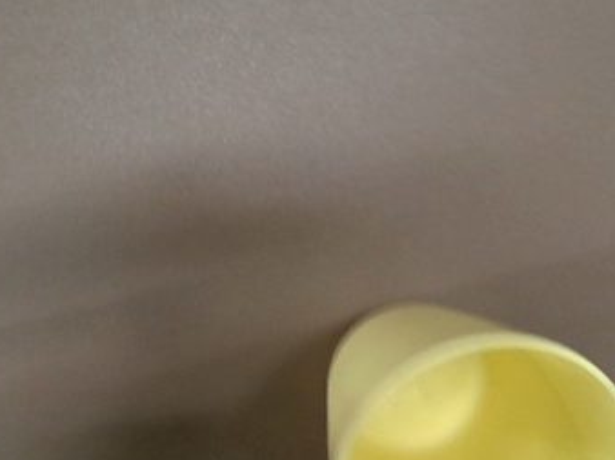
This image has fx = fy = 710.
For this photo, is the surface at (501, 371) or the surface at (441, 350) closer to the camera? Answer in JSON.

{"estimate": "surface at (441, 350)"}

From where this photo was taken, how far away is the surface at (341, 395) in inches? Answer in JSON.

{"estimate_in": 8.0}

Estimate the camera's range to the surface at (366, 190). Use inches. Answer in JSON.

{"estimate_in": 9.3}

Camera distance of the surface at (353, 160) in inches? Answer in JSON.

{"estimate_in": 9.3}

How far is the surface at (135, 288) away from the surface at (441, 350) in inches? Answer in JSON.

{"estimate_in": 4.2}

